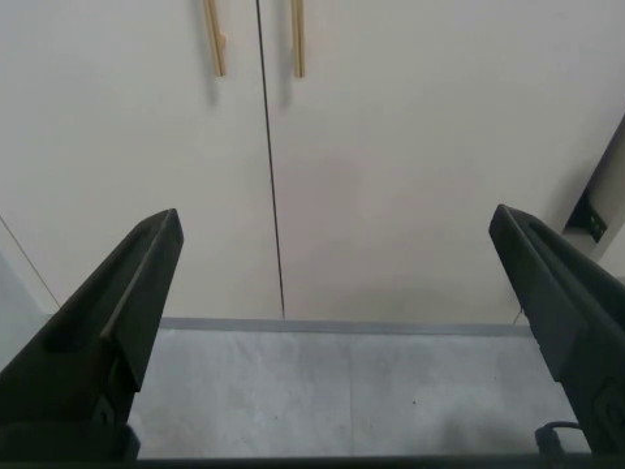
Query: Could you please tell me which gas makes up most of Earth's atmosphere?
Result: Nitrogen
Query: Is the surface at column 323, row 361 more in the foreground than the cabinet doors at column 413, row 156? Return JSON.
Result: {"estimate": false}
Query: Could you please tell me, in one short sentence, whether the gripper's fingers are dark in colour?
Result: Yes, the gripper's fingers are black.
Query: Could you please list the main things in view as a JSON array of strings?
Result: ["white cabinet doors", "gold-coloured handles", "grey floor", "black gripper fingers"]
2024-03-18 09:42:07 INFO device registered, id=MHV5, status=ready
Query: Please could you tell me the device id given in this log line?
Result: MHV5
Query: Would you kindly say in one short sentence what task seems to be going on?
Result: The gripper seems to be facing a closed cabinet, perhaps to open it.
